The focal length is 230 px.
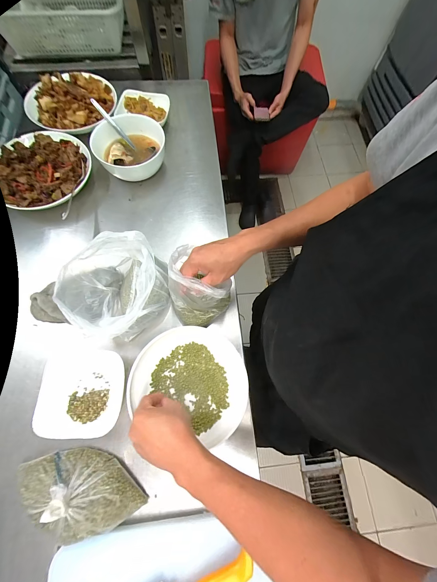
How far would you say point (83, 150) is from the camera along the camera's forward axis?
24.18 inches

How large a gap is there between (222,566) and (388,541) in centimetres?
124.2

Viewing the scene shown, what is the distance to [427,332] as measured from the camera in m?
0.152

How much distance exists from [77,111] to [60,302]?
60.1 centimetres

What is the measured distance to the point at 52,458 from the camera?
0.403 metres

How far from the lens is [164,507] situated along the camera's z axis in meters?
0.423

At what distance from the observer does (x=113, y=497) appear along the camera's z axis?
374 mm

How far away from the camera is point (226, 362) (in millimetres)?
482

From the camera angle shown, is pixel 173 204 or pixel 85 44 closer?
pixel 173 204

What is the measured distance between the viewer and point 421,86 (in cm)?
174.5

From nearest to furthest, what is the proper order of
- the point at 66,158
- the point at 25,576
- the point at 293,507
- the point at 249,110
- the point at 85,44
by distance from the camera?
the point at 293,507 < the point at 25,576 < the point at 66,158 < the point at 85,44 < the point at 249,110

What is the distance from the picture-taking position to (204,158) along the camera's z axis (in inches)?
27.35

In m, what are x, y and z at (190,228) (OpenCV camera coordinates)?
(-0.074, -0.167, 0.613)

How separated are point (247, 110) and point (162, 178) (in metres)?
0.712

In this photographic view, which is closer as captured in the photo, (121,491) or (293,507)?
(293,507)

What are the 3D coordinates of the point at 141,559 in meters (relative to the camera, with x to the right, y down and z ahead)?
(-0.120, 0.417, 0.359)

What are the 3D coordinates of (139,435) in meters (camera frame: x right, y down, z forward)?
(-0.115, 0.211, 0.337)

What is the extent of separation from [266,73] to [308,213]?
3.778 feet

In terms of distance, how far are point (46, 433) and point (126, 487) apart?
0.552 feet

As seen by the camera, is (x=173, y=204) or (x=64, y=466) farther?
(x=173, y=204)

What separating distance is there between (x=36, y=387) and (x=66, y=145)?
59.2cm

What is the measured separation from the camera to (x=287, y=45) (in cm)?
107.1

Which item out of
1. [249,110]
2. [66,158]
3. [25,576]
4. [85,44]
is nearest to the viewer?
[25,576]
